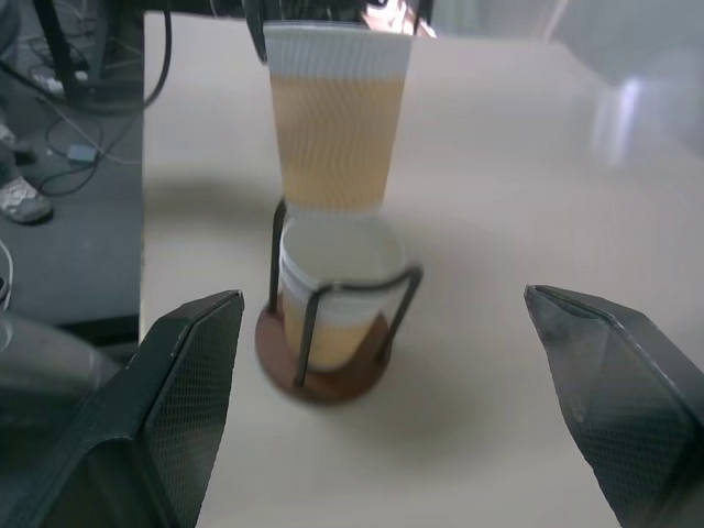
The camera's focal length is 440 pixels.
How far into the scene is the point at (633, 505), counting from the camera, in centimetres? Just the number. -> 6.7
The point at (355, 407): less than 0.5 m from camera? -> Yes.
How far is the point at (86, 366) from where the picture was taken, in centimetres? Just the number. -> 47.3
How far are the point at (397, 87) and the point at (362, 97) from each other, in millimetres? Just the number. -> 19
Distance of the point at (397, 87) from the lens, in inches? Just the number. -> 7.8
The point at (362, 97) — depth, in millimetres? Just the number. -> 193
